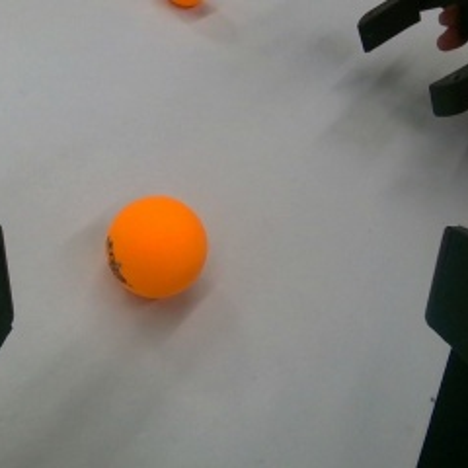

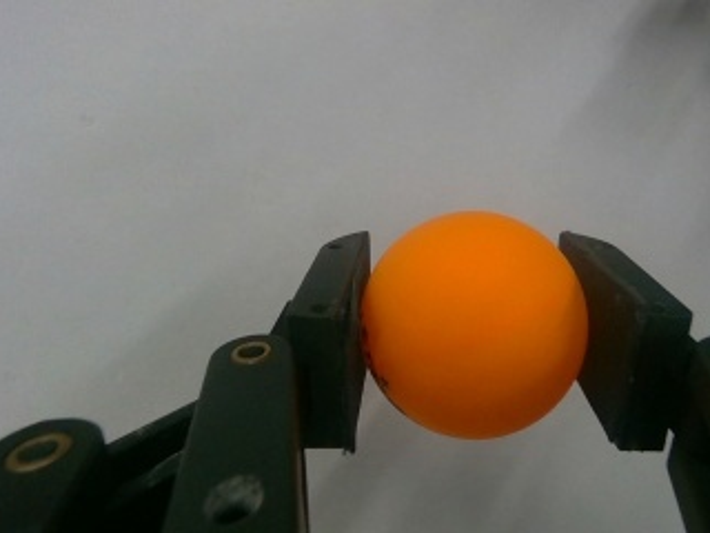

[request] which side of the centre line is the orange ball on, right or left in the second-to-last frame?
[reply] left
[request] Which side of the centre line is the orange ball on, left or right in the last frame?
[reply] right
